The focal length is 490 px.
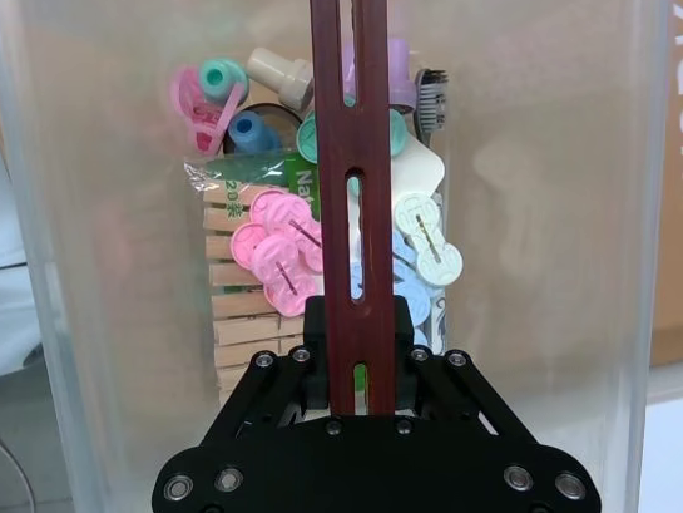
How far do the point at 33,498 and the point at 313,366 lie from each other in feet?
3.471

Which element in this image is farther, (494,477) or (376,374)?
(376,374)

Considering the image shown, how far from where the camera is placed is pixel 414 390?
151 millimetres

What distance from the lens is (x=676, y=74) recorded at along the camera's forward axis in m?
0.355

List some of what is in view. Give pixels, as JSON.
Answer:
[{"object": "basket", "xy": [113, 336]}]

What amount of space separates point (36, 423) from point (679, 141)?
41.29 inches

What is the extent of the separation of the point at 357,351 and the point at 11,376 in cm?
97.0

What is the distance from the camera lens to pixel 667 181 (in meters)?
0.368

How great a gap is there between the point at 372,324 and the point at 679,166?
337 millimetres

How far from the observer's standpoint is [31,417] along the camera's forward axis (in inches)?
34.92

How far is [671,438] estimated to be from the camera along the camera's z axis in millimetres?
373

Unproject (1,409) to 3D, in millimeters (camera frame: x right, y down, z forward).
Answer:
(-634, 285, 882)

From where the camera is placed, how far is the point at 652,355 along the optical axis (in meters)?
0.397

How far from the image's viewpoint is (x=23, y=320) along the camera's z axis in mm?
579

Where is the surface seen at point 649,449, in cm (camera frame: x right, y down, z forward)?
(23.1, 14.5, 37.4)

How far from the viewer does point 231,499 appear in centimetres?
10.3
